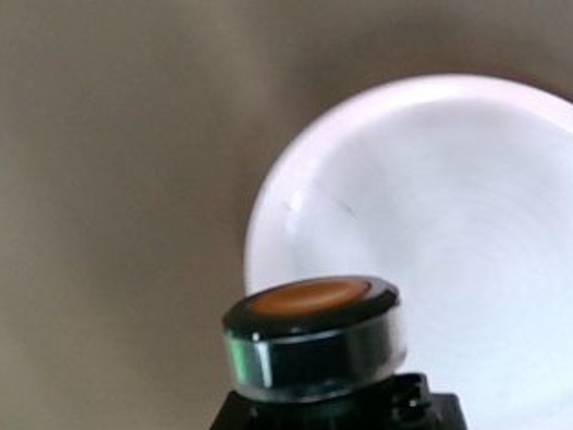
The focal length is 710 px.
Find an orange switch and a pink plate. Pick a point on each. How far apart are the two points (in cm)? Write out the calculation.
Orange switch: at (315, 350), depth ≈ 12.8 cm
Pink plate: at (537, 288), depth ≈ 29.5 cm
Offset across the image ≈ 7.5 cm
Depth offset = 29.5 − 12.8 = 16.7 cm
Distance = √(offset across the image² + depth offset²) = √(7.5² + 16.7²) = 18.3 cm
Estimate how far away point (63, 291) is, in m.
0.355
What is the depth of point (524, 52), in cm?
27.4
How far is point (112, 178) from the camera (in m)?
0.330
